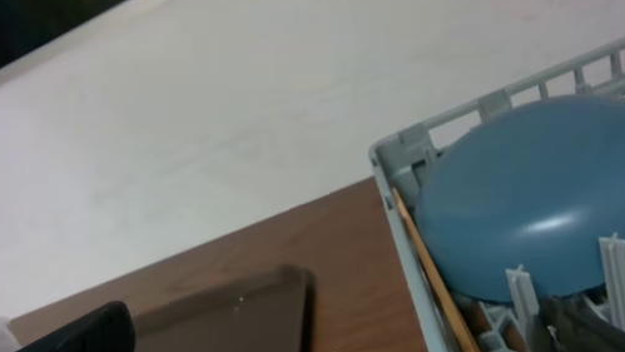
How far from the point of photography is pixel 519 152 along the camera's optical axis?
30.1 cm

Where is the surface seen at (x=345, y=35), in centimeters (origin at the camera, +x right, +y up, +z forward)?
(4.5, 19.2, 56.0)

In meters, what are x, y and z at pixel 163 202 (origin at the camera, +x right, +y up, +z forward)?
(-0.243, -0.043, 0.672)

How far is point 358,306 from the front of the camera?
394mm

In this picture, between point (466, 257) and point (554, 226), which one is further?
point (466, 257)

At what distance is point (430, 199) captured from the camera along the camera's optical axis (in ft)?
1.077

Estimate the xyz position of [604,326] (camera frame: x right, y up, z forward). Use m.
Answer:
(0.056, -0.029, 0.074)

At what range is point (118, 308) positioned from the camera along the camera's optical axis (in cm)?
9.1

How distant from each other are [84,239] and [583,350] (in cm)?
77.7

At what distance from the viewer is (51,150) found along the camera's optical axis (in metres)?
0.647

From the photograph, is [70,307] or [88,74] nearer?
[88,74]

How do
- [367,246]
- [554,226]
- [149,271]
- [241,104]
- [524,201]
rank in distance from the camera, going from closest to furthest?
[554,226] < [524,201] < [367,246] < [241,104] < [149,271]

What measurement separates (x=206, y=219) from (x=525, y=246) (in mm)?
536

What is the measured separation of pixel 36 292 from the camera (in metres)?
0.759

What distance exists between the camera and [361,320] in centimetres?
37.5

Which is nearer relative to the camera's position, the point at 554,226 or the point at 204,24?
the point at 554,226

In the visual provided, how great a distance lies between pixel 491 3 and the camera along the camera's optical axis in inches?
21.01

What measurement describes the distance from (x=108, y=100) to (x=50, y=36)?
0.159 metres

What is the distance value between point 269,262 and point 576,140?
389 millimetres

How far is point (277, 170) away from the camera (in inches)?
25.20

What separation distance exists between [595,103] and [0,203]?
32.90 inches

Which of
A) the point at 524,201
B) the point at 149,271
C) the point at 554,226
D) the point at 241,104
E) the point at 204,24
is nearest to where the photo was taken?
the point at 554,226

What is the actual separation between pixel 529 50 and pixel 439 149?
0.737ft
